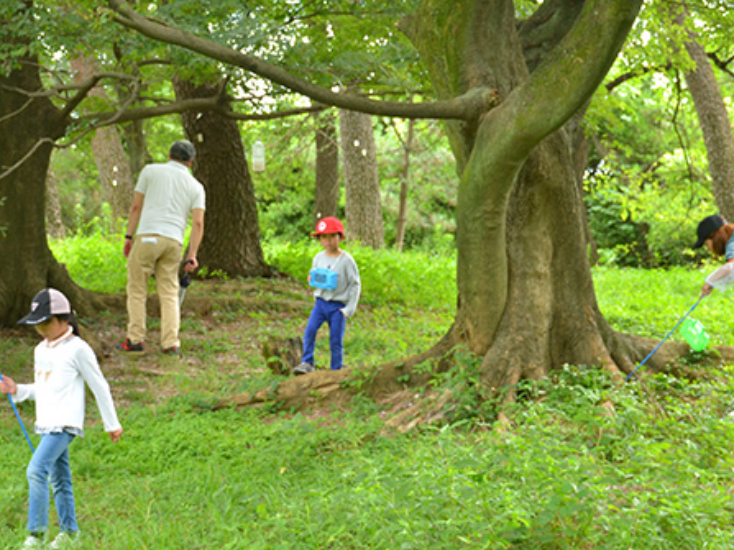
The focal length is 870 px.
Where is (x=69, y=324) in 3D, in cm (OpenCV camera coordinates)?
(-164, 27, 488)

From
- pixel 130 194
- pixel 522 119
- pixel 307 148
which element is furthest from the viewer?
pixel 307 148

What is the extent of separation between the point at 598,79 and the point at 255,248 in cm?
782

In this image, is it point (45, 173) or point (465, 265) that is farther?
point (45, 173)

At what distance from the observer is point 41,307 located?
184 inches

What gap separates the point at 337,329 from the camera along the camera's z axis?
26.4ft

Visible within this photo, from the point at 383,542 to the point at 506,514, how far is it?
0.61 meters

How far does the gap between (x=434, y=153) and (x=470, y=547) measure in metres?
22.7

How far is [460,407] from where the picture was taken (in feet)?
20.5

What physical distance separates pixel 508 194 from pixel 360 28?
157 inches

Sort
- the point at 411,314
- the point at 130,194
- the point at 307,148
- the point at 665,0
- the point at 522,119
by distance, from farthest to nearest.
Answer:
the point at 307,148, the point at 130,194, the point at 411,314, the point at 665,0, the point at 522,119

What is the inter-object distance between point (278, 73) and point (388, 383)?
2603 mm

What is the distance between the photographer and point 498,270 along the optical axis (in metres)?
6.69

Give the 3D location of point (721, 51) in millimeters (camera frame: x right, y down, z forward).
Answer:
(5160, -3249, 12451)

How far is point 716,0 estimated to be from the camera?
946 centimetres

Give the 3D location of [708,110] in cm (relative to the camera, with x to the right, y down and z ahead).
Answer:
(573, -275, 1437)

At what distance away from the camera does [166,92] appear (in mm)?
22378

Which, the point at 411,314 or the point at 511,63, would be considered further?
the point at 411,314

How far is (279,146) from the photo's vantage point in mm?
21424

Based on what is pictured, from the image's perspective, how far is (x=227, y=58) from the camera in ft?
21.3

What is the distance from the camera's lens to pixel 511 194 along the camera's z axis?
7.06 m

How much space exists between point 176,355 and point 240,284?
126 inches

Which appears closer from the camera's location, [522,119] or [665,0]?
[522,119]
